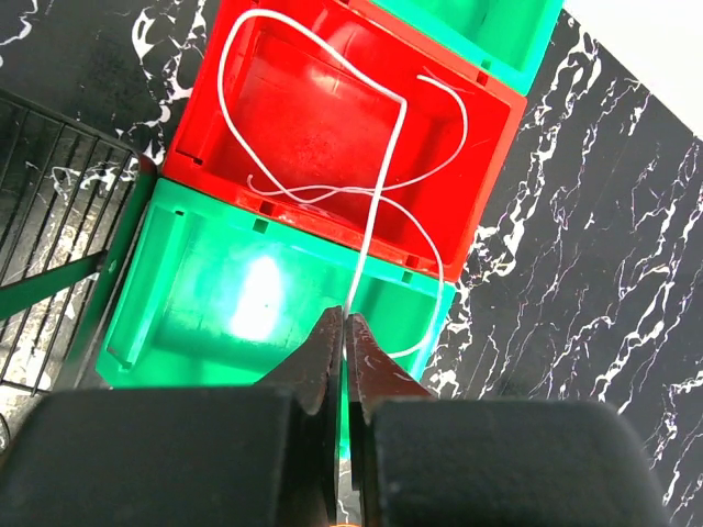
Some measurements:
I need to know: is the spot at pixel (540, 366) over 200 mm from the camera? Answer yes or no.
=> yes
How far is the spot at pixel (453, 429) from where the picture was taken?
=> approx. 39 mm
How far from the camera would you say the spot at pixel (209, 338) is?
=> approx. 295 mm
